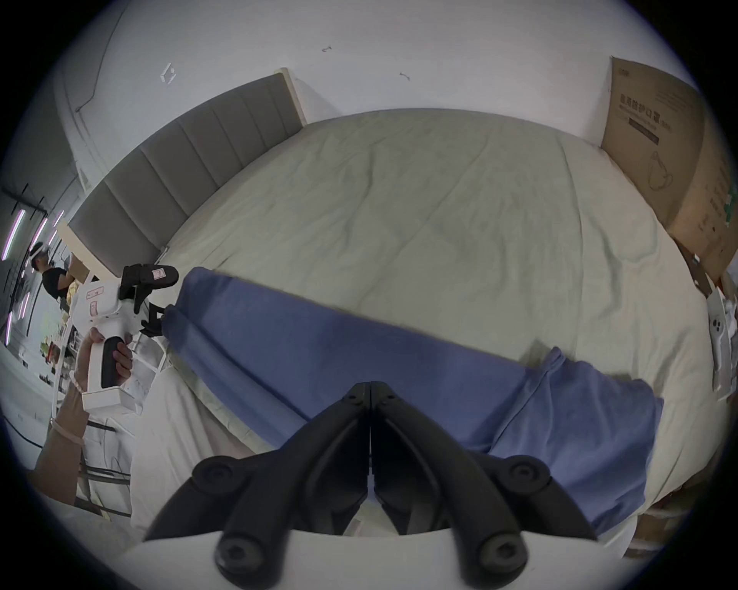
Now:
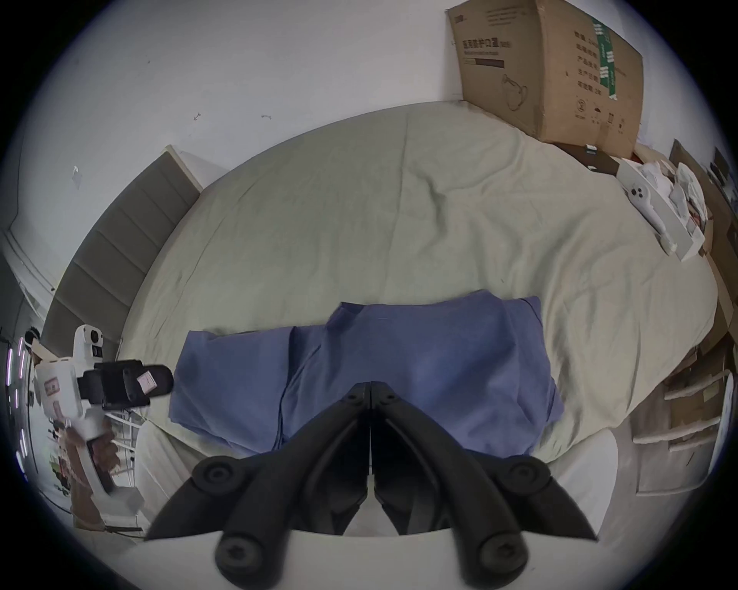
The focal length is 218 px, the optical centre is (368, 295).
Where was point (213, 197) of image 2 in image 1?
[325, 135]
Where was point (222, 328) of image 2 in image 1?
[345, 302]
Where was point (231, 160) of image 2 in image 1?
[349, 106]
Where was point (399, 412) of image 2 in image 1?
on the gripper
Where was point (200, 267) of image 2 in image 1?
[308, 203]
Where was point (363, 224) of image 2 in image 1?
[552, 252]
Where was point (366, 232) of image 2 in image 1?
[556, 264]
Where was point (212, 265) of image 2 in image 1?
[331, 208]
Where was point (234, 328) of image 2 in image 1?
[370, 310]
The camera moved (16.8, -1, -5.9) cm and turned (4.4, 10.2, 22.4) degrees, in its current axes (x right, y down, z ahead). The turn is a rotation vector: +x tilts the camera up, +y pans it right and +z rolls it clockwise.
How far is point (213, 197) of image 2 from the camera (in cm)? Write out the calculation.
In image 1: (325, 135)
Lens distortion: too large to triangulate
Depth ≈ 70.1 cm
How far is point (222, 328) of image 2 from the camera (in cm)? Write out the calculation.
In image 1: (345, 302)
Lens distortion: too large to triangulate
Depth ≈ 28.4 cm
